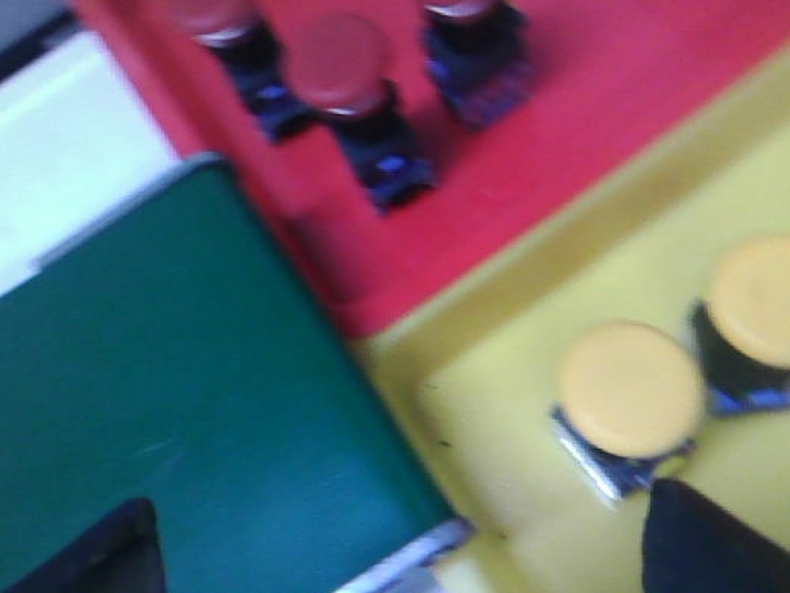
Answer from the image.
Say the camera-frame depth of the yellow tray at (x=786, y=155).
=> 11.9 inches
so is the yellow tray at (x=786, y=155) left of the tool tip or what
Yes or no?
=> no
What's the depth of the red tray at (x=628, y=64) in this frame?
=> 12.8 inches
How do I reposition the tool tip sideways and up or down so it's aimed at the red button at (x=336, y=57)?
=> left 0.9 inches, up 2.9 inches
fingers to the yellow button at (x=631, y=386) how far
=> 4.6 inches
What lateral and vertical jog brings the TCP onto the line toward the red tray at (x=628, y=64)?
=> right 3.9 inches, up 2.8 inches
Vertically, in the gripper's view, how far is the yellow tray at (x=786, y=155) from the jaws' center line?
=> up 1.4 inches
